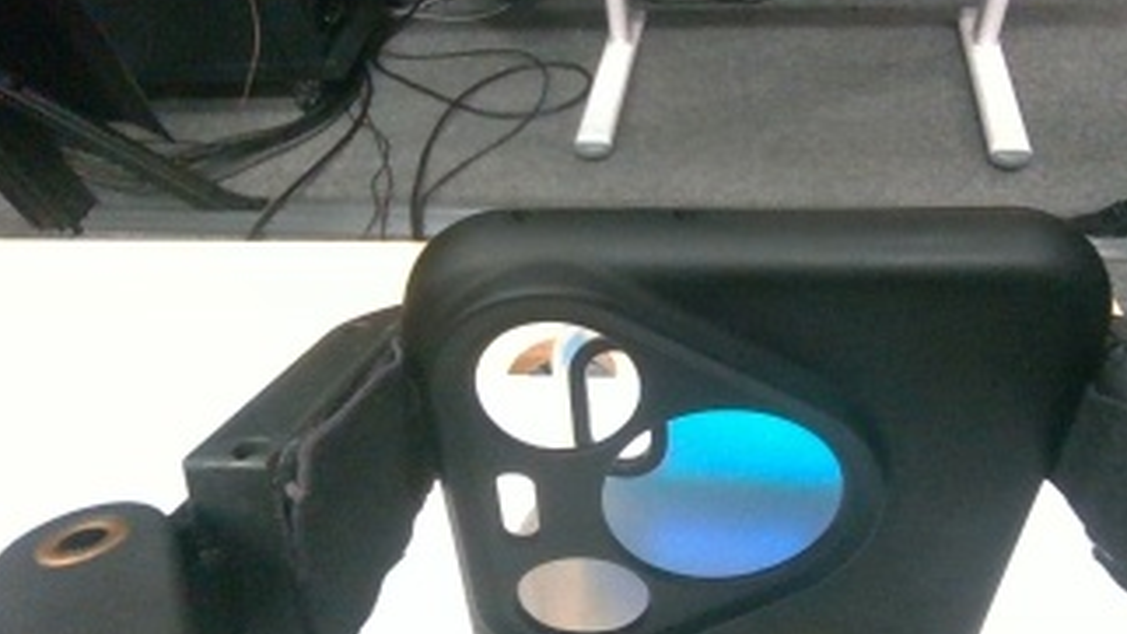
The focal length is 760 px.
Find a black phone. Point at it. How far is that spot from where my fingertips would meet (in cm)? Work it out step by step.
Where the fingertips would meet: pixel (723, 350), depth ≈ 11.2 cm
Black phone: pixel (764, 467), depth ≈ 8.9 cm
Forward = object depth − fingertip depth = 8.9 − 11.2 = -2.3 cm
Right of the fingertips ≈ 0.3 cm
Down from the fingertips ≈ 1.2 cm
Distance = √(forward² + right² + down²) = √((-2.3)² + 0.3² + 1.2²) = 2.6 cm
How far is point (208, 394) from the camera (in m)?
0.315
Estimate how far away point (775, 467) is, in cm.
8.9
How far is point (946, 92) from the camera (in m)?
1.499
